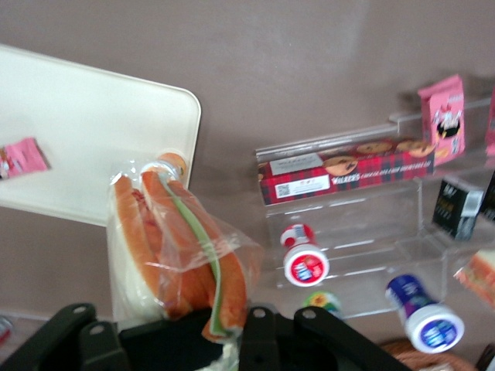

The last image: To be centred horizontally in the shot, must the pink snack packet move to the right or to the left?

Left.

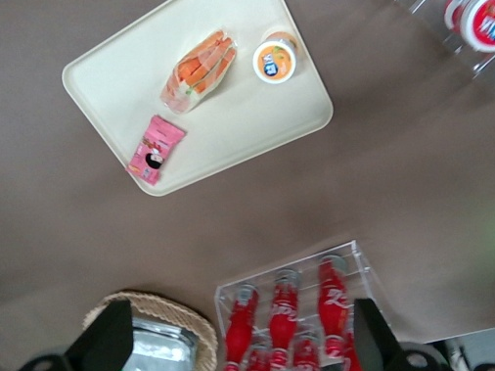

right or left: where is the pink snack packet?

Left.

